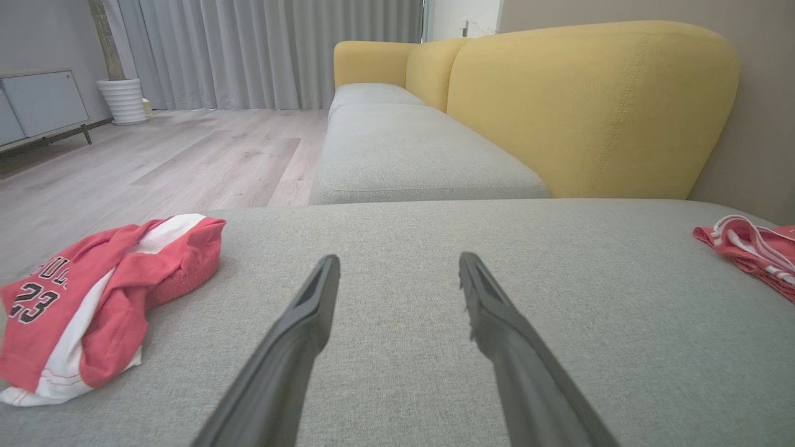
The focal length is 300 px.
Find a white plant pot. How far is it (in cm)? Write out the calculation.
Position in the image: (122, 94)
Endpoints: (108, 104), (142, 96)
Size in pixels = √((142 − 108)² + (104 − 96)²) = 35 px
Actual size ≈ 28.0 cm
Depth = focal length × actual size ÷ size in pixels = 300 × 28.0 ÷ 35 = 240.0 cm
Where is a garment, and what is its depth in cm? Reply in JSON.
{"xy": [76, 306], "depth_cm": 22.4}
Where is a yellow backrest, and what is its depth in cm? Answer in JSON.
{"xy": [600, 100], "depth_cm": 62.2}
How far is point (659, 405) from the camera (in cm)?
21.1
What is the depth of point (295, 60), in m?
3.262
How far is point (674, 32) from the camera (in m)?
0.543
